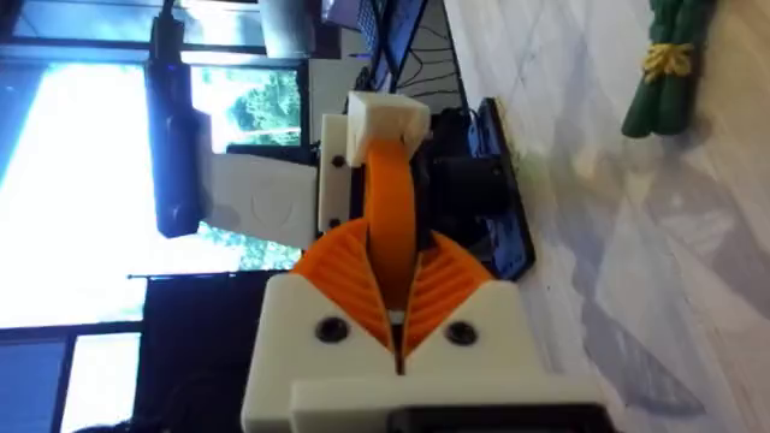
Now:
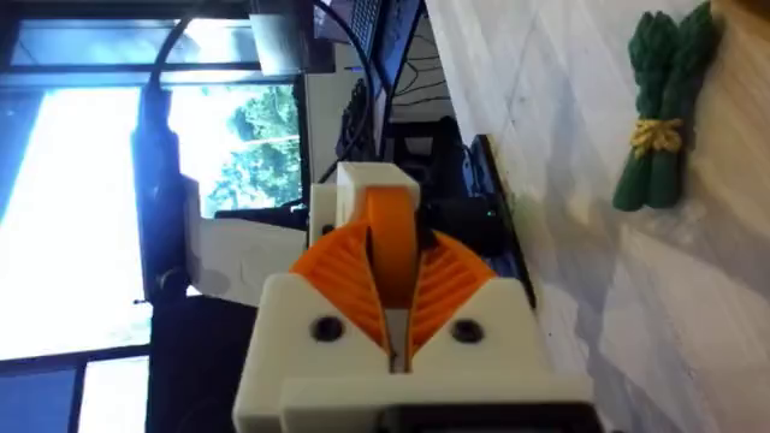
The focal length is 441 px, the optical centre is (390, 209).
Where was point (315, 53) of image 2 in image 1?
[321, 37]
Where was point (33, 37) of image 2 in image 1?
[36, 9]
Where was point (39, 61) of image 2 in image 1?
[41, 34]
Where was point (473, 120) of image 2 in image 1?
[481, 85]
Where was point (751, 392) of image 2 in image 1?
[749, 310]
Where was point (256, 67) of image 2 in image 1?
[261, 52]
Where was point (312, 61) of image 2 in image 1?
[317, 46]
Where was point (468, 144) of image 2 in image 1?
[475, 109]
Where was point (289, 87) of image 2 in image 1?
[292, 75]
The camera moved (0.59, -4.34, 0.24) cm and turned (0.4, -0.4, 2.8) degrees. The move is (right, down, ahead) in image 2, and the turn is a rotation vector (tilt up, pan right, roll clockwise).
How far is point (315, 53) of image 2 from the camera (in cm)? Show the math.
Same point in image 1: (321, 37)
Lens distortion: small
Corrected for the turn = (321, 37) rotated by (-0.4, 0.4, -2.8) degrees = (316, 44)
Disparity in y = 44 - 53 = -9 px, too small to triangulate
Depth by eye ~ 207.1 cm
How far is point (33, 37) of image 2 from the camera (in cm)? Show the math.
Same point in image 1: (36, 9)
Lens distortion: small
Corrected for the turn = (36, 9) rotated by (-0.4, 0.4, -2.8) degrees = (33, 31)
Disparity in y = 31 - 37 = -6 px, too small to triangulate
Depth by eye ~ 310.2 cm
